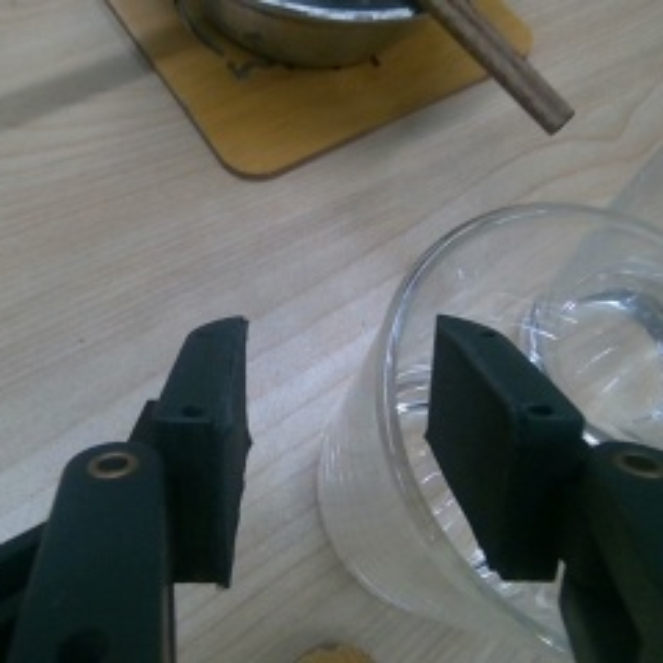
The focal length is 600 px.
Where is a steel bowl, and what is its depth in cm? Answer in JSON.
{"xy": [305, 34], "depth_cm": 19.0}
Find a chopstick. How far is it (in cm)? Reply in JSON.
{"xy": [548, 117], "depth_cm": 15.4}
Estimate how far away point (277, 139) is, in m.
0.205
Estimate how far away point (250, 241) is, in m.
0.192
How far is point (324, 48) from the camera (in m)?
0.198
